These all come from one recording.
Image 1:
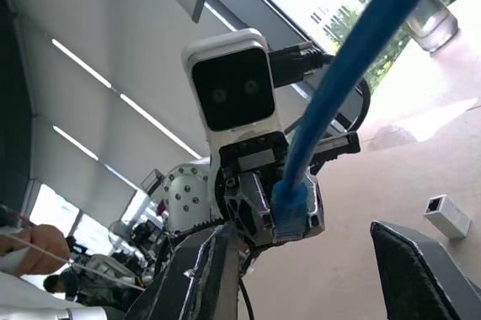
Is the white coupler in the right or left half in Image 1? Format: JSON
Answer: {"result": "right"}
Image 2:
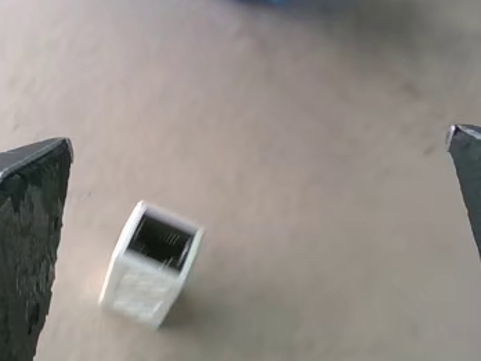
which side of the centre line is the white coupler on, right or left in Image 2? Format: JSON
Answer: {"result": "left"}
